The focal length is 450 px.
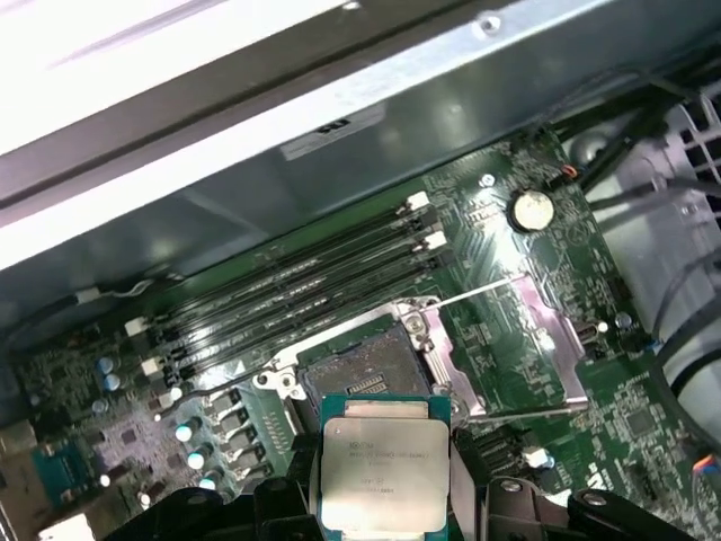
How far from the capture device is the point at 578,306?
0.755ft

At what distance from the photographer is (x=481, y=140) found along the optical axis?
0.721ft

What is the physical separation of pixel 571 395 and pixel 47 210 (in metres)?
0.231

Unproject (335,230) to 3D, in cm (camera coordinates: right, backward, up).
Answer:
(-1.2, -22.7, 2.3)

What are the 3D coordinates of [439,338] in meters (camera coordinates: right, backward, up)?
(0.040, -0.218, -0.031)

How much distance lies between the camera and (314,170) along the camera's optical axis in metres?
0.149

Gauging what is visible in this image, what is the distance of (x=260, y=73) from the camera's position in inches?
3.09

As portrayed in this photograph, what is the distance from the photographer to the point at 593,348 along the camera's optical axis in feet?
0.747

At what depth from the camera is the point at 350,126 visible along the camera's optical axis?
0.122 m

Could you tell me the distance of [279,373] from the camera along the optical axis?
0.223 m

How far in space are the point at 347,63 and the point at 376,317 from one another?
159 mm

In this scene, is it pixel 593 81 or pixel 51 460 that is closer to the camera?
pixel 593 81

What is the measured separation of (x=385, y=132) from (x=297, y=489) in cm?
10.6

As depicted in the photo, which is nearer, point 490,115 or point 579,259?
point 490,115

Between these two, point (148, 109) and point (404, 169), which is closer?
point (148, 109)

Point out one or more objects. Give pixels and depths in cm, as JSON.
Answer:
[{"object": "open socket", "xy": [366, 365], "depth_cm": 22.6}, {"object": "glossy green motherboard", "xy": [507, 254], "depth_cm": 23.0}, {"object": "bright steel load plate", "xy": [513, 351], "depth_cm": 22.9}]

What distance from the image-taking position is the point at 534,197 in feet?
0.737

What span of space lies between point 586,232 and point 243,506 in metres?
0.207
